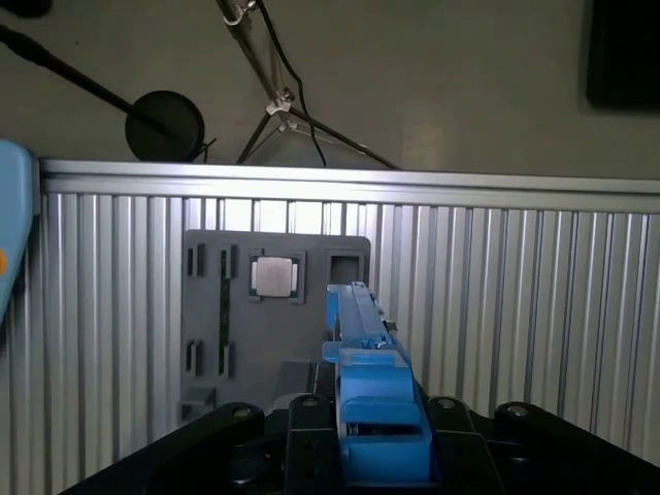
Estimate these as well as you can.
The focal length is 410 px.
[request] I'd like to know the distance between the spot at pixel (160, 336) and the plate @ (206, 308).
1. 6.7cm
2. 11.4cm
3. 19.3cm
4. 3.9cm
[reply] 1
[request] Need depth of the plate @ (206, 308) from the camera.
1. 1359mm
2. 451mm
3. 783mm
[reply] 2
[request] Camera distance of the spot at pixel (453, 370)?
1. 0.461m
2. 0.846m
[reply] 1
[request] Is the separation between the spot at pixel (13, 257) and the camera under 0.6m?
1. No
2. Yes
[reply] 2
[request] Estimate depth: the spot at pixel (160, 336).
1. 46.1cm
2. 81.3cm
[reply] 1
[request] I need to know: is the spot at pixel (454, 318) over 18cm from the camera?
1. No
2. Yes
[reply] 2
